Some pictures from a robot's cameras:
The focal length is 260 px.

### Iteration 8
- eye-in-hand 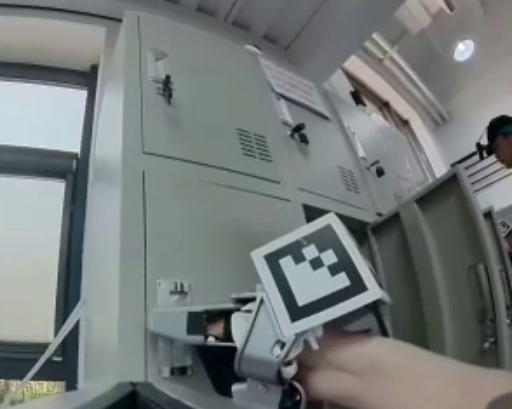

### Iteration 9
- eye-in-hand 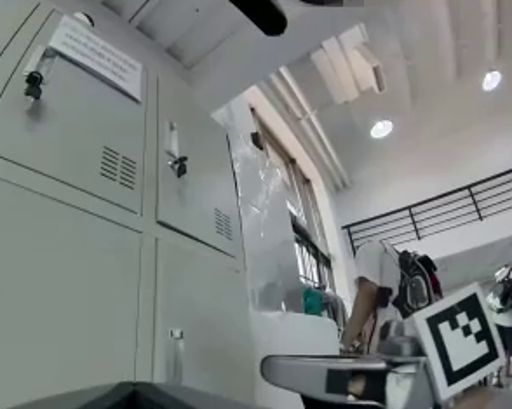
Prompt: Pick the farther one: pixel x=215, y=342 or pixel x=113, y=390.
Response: pixel x=215, y=342

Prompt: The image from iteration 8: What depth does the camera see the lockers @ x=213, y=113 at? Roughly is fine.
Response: around 47 centimeters

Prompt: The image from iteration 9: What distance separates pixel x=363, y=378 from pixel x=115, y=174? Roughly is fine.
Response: around 40 centimeters

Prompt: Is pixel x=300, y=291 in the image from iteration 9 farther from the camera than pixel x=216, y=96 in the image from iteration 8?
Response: yes

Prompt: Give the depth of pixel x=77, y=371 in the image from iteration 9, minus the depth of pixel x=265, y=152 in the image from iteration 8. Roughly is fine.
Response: -30 centimeters

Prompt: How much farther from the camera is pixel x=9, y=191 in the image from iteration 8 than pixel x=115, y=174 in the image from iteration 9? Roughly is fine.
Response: 42 centimeters

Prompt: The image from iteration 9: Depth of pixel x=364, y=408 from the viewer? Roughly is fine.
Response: around 19 centimeters

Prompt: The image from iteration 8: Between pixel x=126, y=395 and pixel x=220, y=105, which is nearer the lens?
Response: pixel x=126, y=395

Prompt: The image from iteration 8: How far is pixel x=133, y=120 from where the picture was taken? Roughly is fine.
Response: around 35 centimeters

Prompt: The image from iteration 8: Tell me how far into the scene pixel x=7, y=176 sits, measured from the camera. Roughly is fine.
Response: around 82 centimeters

